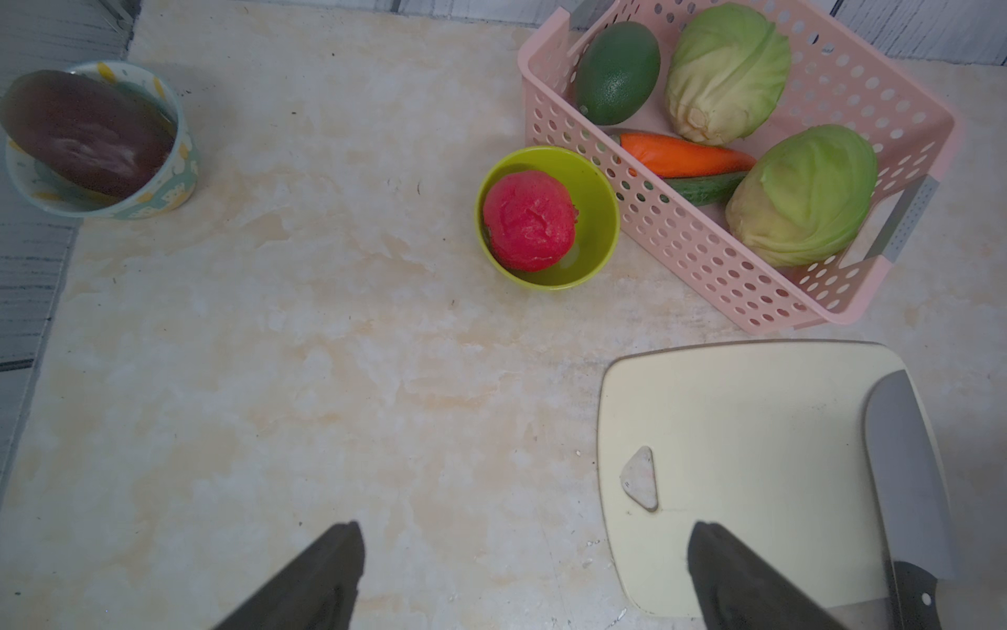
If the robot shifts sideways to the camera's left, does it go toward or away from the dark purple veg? toward
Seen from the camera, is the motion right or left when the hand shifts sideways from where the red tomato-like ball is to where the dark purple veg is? left
